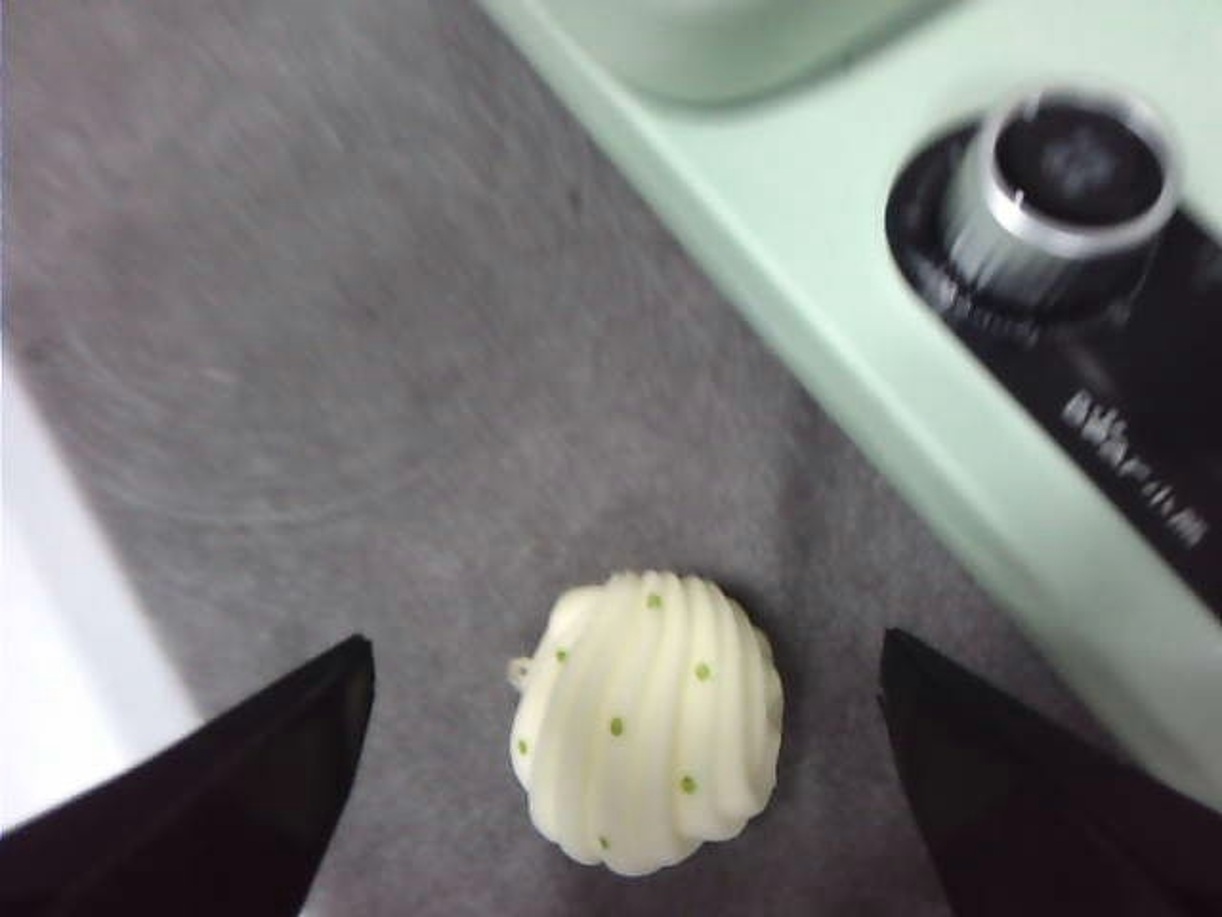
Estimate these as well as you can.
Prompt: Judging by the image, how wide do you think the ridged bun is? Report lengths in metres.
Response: About 0.053 meters.

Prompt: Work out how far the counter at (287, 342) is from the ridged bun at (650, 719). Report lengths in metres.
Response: About 0.134 meters.

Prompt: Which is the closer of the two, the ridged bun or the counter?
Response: The ridged bun.

